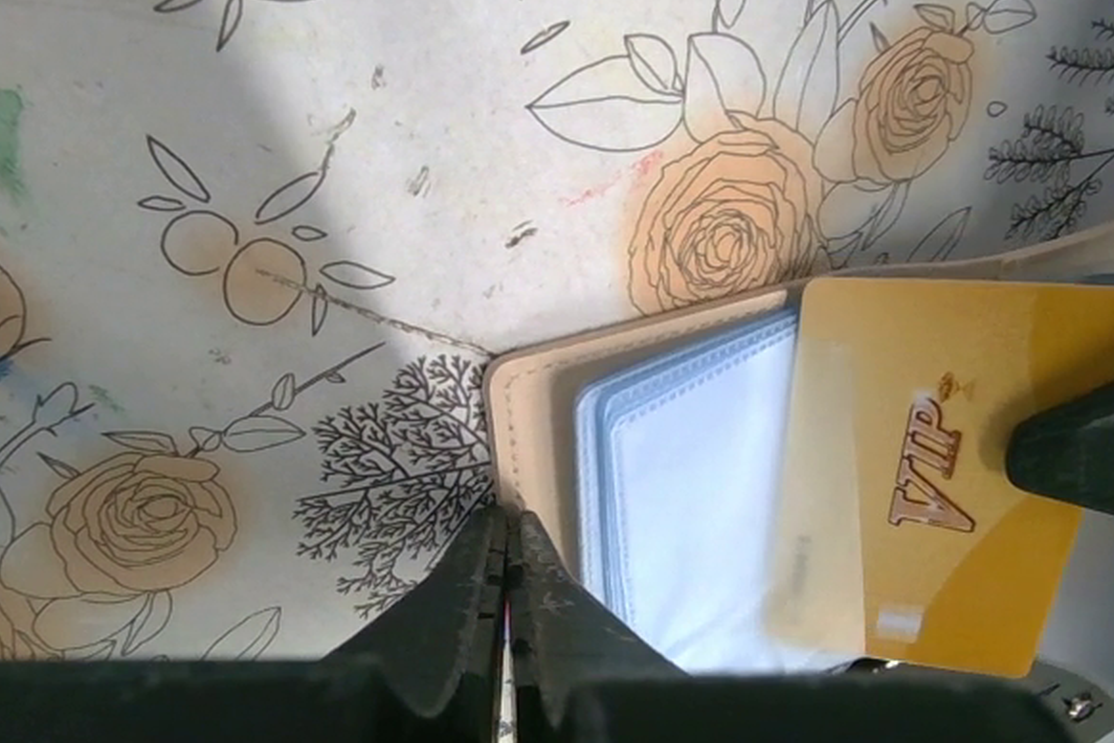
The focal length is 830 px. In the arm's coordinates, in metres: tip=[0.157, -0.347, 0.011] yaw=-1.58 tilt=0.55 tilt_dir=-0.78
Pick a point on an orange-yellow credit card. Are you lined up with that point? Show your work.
Orange-yellow credit card: pixel (919, 552)
Where the gripper would land: (498, 519)
Offset right in the image: about 0.078 m
Offset up in the image: about -0.011 m
Image right, in the arm's axes = (cos(yaw), sin(yaw)) = (cos(-1.58), sin(-1.58)) = (-0.009, -1.000)
Image up, in the arm's axes = (-sin(yaw), cos(yaw)) = (1.000, -0.009)
Move = offset right * image right + offset up * image up = 0.078 * (-0.009, -1.000) + (-0.011) * (1.000, -0.009) = (-0.012, -0.078) m
New position = tip + move = (0.157, -0.347) + (-0.012, -0.078) = (0.145, -0.425) m
Length of the move = sqrt((-0.012)^2 + (-0.078)^2) = 0.079 m
Lined up (within 0.02 m)? 0.079 >= 0.02, so no
